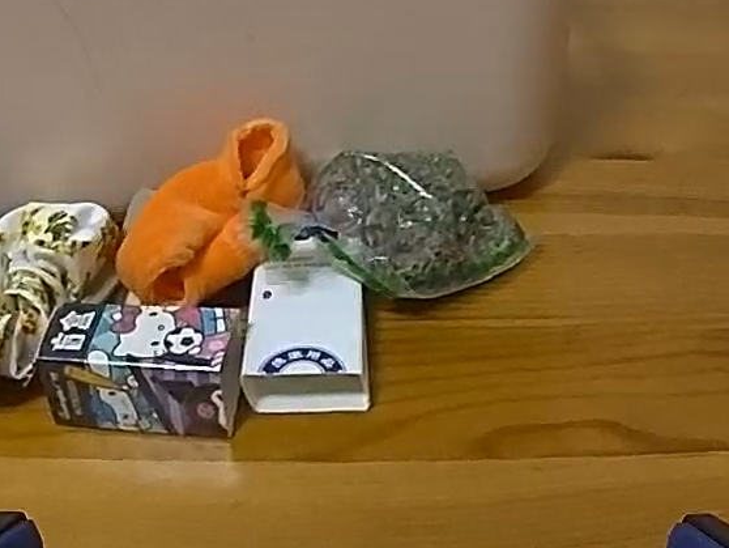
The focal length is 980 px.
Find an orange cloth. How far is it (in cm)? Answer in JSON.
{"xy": [218, 216], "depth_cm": 27.6}
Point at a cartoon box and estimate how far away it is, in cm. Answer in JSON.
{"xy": [140, 379], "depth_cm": 24.0}
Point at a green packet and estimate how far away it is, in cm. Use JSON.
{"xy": [421, 222], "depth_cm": 27.9}
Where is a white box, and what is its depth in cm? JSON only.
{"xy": [306, 353], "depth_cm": 25.3}
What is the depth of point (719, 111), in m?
0.384
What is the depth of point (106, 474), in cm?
23.9
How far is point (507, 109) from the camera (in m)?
0.302
